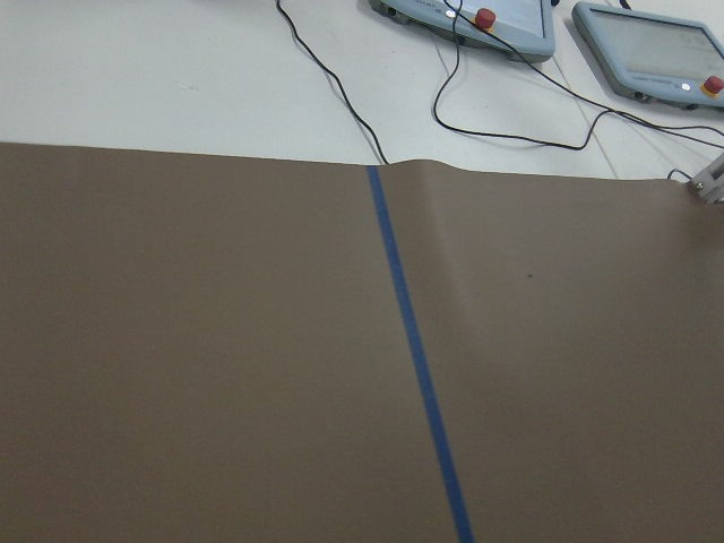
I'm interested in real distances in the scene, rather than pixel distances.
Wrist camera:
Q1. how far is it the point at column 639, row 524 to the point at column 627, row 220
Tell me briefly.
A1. Around 28.7 cm.

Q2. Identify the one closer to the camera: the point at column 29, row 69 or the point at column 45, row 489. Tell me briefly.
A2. I'd say the point at column 45, row 489.

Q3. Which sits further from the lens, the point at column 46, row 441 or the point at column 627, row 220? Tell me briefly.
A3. The point at column 627, row 220 is further away.

